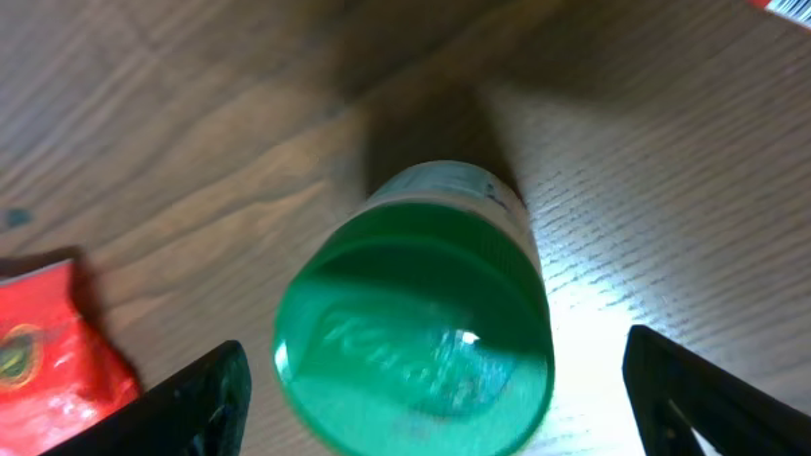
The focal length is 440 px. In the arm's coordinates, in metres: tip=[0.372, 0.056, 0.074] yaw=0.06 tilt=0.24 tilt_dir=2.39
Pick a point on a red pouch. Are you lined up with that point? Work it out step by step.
Red pouch: pixel (67, 381)
Where the gripper would land: (425, 373)
Offset right in the picture ≈ -0.178 m
Offset up in the picture ≈ -0.069 m
Picture right, in the arm's axes = (cos(yaw), sin(yaw)) = (cos(0.06), sin(0.06)) = (0.998, 0.060)
Picture up, in the arm's axes = (-sin(yaw), cos(yaw)) = (-0.060, 0.998)
Move = offset right · picture right + offset up · picture up = -0.178 · (0.998, 0.060) + (-0.069) · (-0.060, 0.998) = (-0.174, -0.080) m
Target = tip + move = (0.372, 0.056) + (-0.174, -0.080) = (0.198, -0.024) m
Distance to move = √((-0.174)² + (-0.080)²) = 0.192 m
Lined up (within 0.02 m)? 0.192 ≥ 0.02, so no
